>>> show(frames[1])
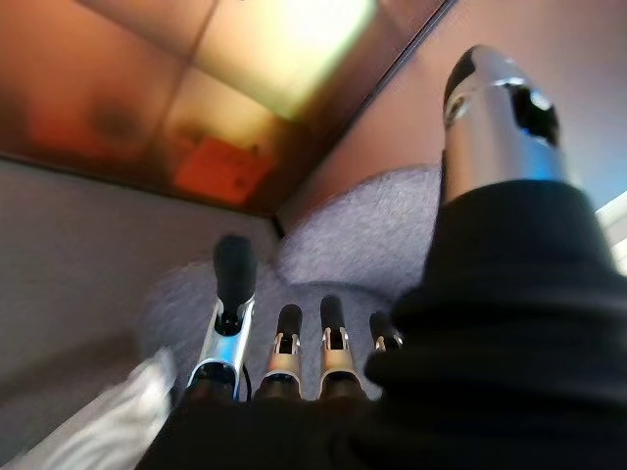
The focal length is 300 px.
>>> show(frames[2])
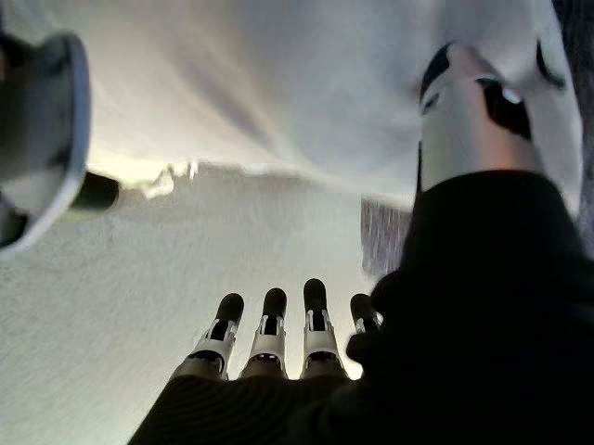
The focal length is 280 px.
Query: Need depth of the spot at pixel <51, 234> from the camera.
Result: 30.2 cm.
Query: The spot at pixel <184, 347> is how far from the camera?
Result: 41.5 cm.
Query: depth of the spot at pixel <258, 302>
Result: 47.0 cm.
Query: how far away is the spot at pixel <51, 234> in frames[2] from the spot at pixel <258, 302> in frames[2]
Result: 28.7 cm.
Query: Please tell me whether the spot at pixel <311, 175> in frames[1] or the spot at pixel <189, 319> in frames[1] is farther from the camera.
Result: The spot at pixel <311, 175> in frames[1].
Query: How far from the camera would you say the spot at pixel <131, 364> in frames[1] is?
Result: 67.8 cm.
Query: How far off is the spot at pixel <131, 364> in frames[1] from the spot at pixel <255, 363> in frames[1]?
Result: 47.4 cm.
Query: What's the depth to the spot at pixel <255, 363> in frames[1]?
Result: 36.5 cm.
